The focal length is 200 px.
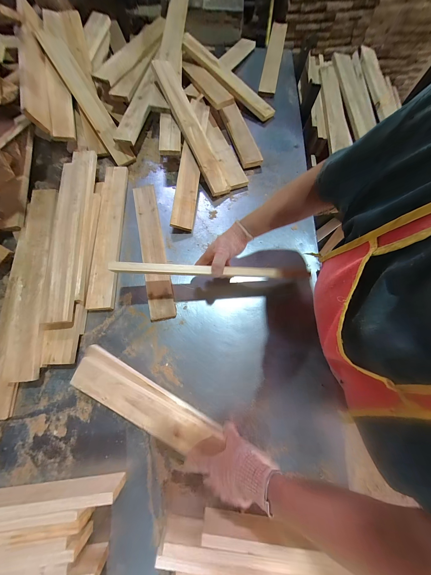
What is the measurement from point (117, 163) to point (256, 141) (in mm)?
532

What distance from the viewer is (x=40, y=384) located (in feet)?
1.711

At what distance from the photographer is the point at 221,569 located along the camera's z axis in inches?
14.79

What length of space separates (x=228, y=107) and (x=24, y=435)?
1.171 metres

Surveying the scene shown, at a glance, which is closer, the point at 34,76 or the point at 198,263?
the point at 198,263

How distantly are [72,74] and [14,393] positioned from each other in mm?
1048

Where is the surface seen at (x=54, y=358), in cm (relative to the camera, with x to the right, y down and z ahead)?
(-39.5, 17.3, 50.3)

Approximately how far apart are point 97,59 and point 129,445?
1286 mm

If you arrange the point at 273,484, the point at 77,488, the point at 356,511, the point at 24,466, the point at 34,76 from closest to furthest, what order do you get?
the point at 356,511, the point at 273,484, the point at 77,488, the point at 24,466, the point at 34,76

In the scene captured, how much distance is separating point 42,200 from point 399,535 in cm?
101.2

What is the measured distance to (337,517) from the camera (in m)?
0.282

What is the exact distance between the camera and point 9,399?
0.508 meters

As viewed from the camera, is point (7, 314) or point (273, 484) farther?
point (7, 314)

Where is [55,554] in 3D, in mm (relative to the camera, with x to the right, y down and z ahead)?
(-295, 493, 378)

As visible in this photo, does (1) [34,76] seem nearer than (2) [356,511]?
No

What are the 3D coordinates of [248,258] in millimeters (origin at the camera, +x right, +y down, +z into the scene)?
(102, -91, 633)

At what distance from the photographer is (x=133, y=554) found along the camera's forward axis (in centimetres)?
44.5

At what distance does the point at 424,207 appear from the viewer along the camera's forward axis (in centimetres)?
18.0

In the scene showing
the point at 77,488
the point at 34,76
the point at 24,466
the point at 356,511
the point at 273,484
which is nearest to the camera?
the point at 356,511

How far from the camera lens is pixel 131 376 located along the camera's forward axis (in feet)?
1.643

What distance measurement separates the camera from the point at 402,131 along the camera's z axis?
0.204 m

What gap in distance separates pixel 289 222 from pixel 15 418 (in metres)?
0.808

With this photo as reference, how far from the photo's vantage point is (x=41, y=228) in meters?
0.591
